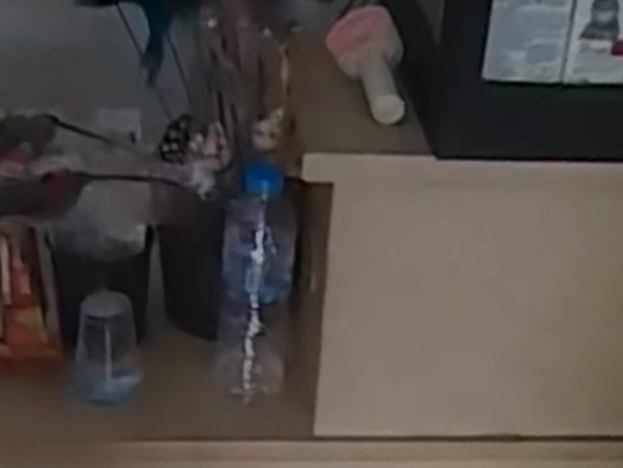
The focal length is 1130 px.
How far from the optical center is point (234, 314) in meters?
1.035

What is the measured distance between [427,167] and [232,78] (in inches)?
6.57

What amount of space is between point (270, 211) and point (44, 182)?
0.929 feet

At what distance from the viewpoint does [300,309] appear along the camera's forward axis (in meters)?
1.013

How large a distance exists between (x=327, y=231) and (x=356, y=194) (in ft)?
0.170

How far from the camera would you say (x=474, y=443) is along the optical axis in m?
1.046

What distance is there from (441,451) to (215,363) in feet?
0.770

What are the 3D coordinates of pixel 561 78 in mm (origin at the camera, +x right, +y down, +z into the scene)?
(191, -119, 861)

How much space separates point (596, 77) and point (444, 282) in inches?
8.76

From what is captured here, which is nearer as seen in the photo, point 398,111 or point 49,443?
point 398,111

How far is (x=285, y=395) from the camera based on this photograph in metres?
1.079

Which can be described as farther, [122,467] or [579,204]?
[122,467]

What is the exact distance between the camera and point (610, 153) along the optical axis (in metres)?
0.886

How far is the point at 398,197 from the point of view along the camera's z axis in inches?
34.95

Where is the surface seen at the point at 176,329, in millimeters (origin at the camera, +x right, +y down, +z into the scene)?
(-133, 95, 1121)

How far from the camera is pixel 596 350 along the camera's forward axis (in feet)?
3.370

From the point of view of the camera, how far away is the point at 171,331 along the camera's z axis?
1116 mm

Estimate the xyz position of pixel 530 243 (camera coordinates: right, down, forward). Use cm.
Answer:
(18.4, 0.8, 94.8)

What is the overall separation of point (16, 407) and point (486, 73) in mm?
518

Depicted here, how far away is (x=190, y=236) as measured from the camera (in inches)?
38.63
